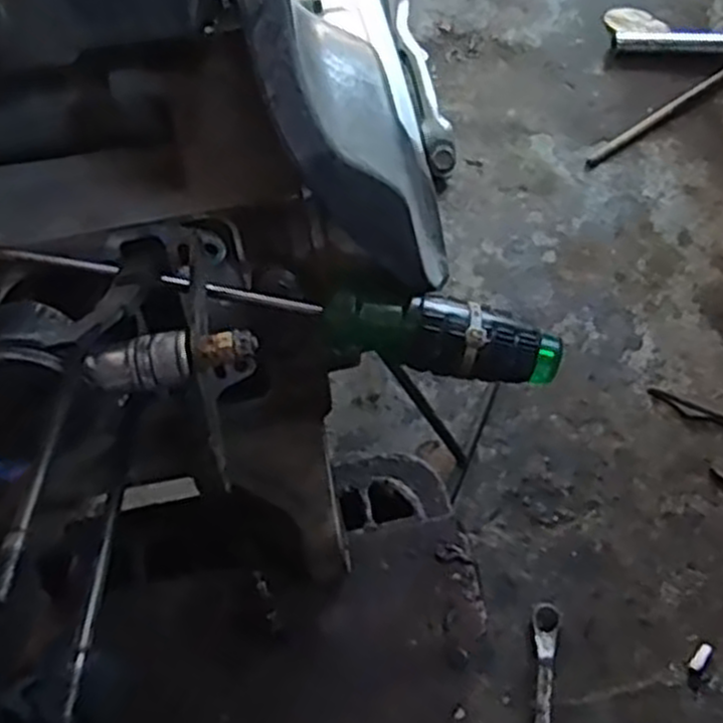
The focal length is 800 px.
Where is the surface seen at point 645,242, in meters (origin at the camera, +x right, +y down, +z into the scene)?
(0.306, -0.128, 0.834)

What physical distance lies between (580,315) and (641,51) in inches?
14.79

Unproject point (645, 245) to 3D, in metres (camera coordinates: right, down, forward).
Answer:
(0.306, -0.125, 0.833)

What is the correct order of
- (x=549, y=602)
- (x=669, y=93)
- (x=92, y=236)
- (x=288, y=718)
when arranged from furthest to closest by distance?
(x=669, y=93)
(x=549, y=602)
(x=288, y=718)
(x=92, y=236)

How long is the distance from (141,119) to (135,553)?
0.24m

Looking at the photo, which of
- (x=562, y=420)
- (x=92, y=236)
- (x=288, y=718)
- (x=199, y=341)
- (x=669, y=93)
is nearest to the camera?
(x=199, y=341)

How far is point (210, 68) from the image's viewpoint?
35.0 centimetres

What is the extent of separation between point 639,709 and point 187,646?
404mm

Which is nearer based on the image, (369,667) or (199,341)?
(199,341)

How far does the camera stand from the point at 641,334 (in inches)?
31.04

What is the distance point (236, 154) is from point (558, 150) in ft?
2.09

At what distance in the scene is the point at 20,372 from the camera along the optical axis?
0.29 meters

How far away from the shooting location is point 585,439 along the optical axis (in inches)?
29.49

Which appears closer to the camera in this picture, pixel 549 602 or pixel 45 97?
pixel 45 97

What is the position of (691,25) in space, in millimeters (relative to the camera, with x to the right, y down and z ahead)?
(425, -433, 970)

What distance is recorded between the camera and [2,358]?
11.49 inches

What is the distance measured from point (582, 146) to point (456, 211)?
17.6 centimetres

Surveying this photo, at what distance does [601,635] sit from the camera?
0.68 metres

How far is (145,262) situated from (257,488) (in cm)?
12.7

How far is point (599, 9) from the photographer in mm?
986

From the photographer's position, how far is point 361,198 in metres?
0.33

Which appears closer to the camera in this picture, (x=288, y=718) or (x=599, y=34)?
(x=288, y=718)

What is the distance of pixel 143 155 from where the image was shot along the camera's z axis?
35.8cm
